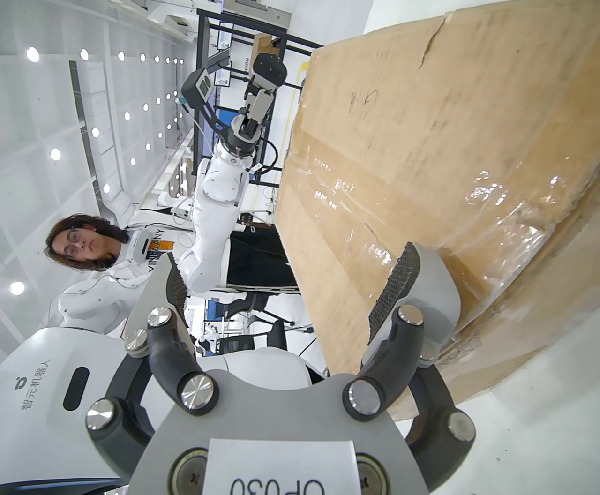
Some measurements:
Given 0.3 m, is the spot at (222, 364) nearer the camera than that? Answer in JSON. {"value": false}
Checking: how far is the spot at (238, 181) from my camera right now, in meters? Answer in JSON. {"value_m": 0.485}
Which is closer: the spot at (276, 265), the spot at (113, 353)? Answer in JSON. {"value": "spot at (113, 353)"}
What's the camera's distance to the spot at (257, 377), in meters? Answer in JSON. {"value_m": 0.479}
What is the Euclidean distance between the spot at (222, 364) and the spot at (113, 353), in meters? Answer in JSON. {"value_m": 0.209}
